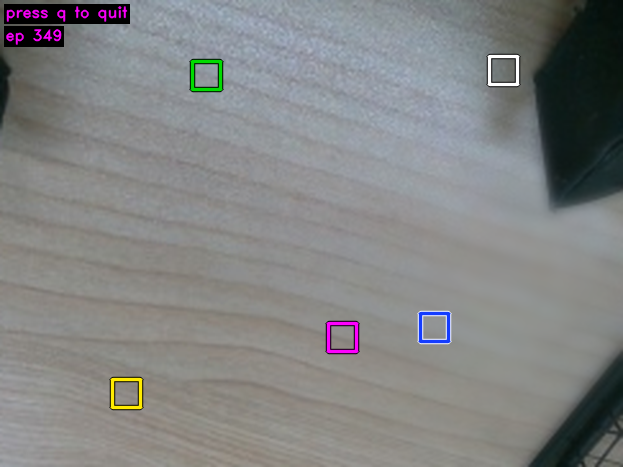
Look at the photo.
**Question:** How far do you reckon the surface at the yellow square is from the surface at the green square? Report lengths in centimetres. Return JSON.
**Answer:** {"estimate_cm": 7.6}

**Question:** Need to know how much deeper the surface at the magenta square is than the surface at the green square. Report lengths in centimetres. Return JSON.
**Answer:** {"estimate_cm": 2.5}

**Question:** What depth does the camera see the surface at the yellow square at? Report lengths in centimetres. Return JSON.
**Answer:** {"estimate_cm": 12.9}

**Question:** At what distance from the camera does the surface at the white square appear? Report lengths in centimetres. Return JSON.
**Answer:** {"estimate_cm": 9.4}

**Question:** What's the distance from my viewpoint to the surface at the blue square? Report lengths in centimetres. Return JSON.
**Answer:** {"estimate_cm": 11.9}

